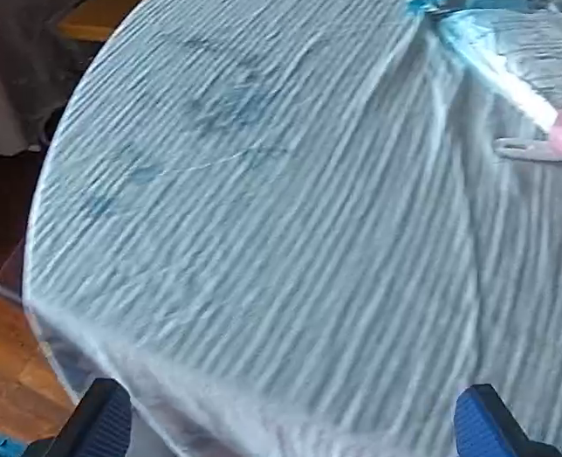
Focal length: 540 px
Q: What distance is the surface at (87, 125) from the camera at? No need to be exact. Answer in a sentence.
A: The camera sees the surface at (87, 125) at a depth of 439 mm.
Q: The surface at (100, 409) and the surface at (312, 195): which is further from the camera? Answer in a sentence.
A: When the surface at (100, 409) and the surface at (312, 195) are compared by camera distance, the farther is the surface at (312, 195).
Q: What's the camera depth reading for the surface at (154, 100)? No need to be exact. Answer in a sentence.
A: From where the picture was taken, the surface at (154, 100) is about 452 mm away.
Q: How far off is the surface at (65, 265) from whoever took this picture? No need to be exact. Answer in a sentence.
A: The surface at (65, 265) is at a depth of 352 mm.
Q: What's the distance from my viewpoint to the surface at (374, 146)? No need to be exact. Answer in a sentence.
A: The surface at (374, 146) has a depth from the camera of 402 mm.
